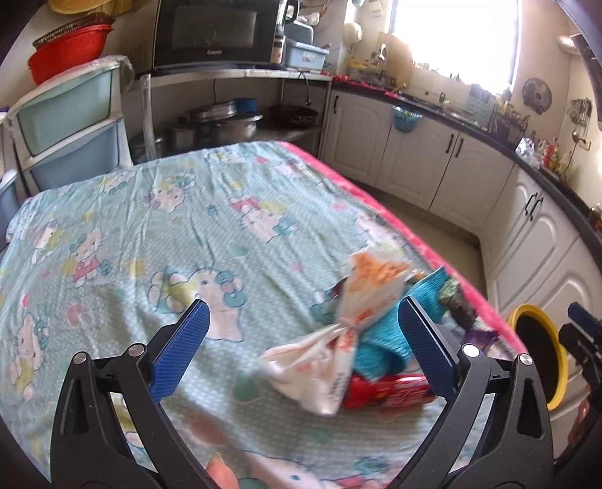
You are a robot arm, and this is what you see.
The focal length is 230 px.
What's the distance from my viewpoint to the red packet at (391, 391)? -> approx. 0.153 m
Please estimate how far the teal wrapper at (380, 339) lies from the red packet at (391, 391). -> approx. 0.050 m
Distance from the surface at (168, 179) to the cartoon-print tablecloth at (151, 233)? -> approx. 0.163 m
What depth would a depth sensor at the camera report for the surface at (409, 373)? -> approx. 0.169 m
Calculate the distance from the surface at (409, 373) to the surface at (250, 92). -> approx. 1.522 m
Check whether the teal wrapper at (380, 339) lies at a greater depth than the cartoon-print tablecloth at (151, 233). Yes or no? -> no
